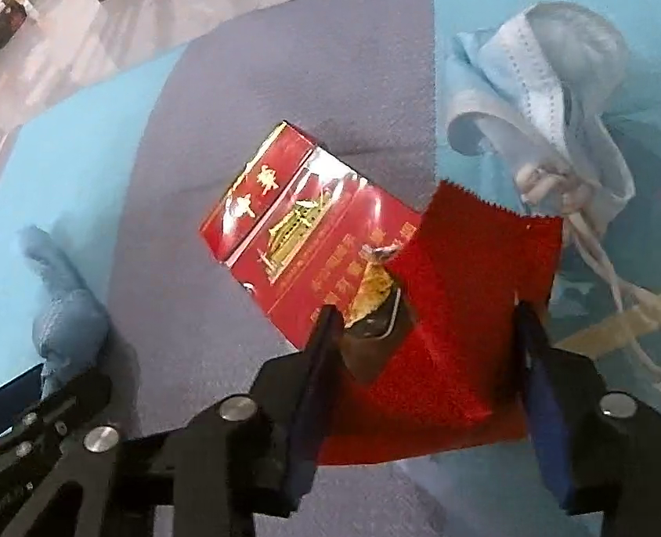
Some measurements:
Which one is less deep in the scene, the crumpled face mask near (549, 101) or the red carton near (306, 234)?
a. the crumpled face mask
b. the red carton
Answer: a
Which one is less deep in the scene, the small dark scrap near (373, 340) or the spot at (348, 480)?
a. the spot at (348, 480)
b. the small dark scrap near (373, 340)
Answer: b
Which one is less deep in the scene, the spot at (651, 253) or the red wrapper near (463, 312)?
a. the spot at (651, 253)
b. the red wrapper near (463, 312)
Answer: b
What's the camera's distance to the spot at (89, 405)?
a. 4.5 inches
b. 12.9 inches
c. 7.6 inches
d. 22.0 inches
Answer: c
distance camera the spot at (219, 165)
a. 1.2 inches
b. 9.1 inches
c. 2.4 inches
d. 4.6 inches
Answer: b
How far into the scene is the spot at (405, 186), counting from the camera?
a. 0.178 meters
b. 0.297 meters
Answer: a
